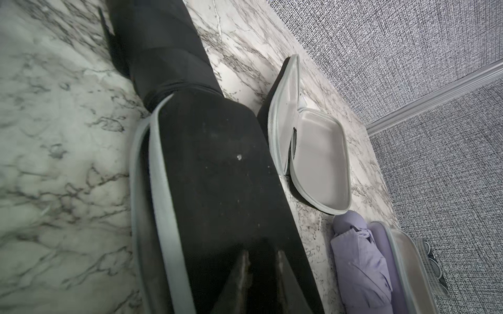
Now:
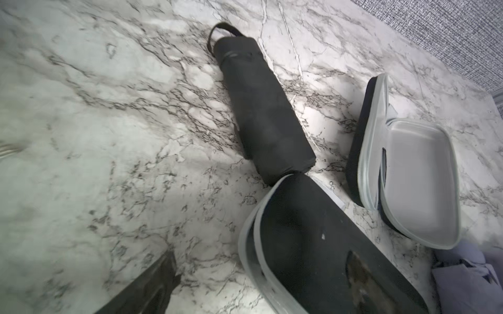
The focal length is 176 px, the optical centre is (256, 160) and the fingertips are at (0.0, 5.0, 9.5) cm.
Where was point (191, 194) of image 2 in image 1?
out of view
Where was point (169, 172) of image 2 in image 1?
out of view
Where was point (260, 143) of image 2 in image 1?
[141, 44]
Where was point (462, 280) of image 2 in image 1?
[351, 242]
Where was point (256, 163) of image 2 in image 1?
[134, 78]
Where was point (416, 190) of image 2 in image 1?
[319, 170]
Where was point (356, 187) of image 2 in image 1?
[266, 131]
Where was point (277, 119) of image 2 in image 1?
[170, 26]
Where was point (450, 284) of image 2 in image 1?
[345, 249]
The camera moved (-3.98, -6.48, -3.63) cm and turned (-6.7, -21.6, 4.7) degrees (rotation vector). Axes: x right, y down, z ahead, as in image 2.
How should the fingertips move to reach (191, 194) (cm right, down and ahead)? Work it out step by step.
In image 1: out of view, so can't triangulate
Estimated depth ≈ 15.0 cm
Right of the camera ≈ -5.6 cm
Down from the camera ≈ 2.7 cm
From the fingertips = (right, down, depth) - fingertips = (-5.6, 2.7, 15.0) - (0.0, 5.0, 9.5) = (-5.6, -2.3, 5.5) cm
Between the fingers? no
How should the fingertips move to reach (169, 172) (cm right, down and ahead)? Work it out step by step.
In image 1: out of view, so can't triangulate
Estimated depth ≈ 14.9 cm
Right of the camera = (x - centre x) * depth / focal length = (169 - 256) * 14.9 / 176 = -7.4 cm
Down from the camera = (y - centre y) * depth / focal length = (172 - 160) * 14.9 / 176 = 1.0 cm
From the fingertips = (right, down, depth) - fingertips = (-7.4, 1.0, 14.9) - (0.0, 5.0, 9.5) = (-7.4, -4.0, 5.4) cm
Between the fingers? no
